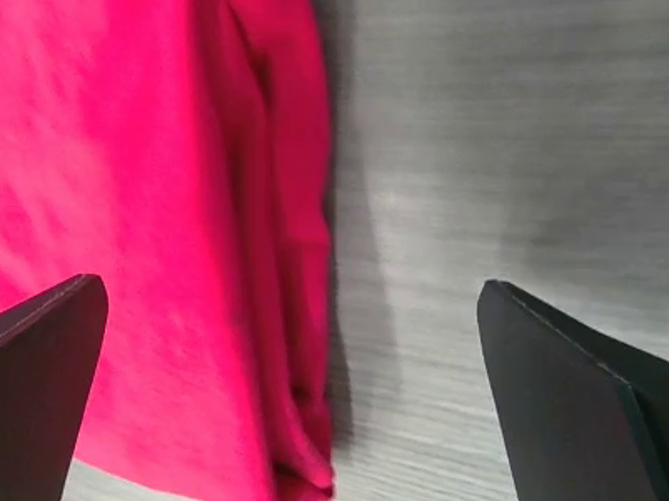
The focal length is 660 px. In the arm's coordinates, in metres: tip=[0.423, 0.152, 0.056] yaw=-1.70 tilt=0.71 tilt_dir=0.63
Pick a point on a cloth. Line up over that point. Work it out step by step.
Cloth: at (60, 44)
Going straight down, the gripper lands at: (357, 238)
Offset right in the picture ≈ -0.079 m
Offset up in the picture ≈ 0.048 m
Picture right, in the arm's axes = (cos(yaw), sin(yaw)) = (cos(-1.70), sin(-1.70)) = (-0.129, -0.992)
Picture up, in the arm's axes = (-sin(yaw), cos(yaw)) = (0.992, -0.129)
Move = offset right * picture right + offset up * picture up = -0.079 * (-0.129, -0.992) + 0.048 * (0.992, -0.129) = (0.058, 0.072) m
Goal = tip + move = (0.423, 0.152) + (0.058, 0.072) = (0.481, 0.224) m
Length of the move = sqrt(0.058^2 + 0.072^2) = 0.092 m
Lined up already (within 0.02 m)? 0.092 >= 0.02, so no
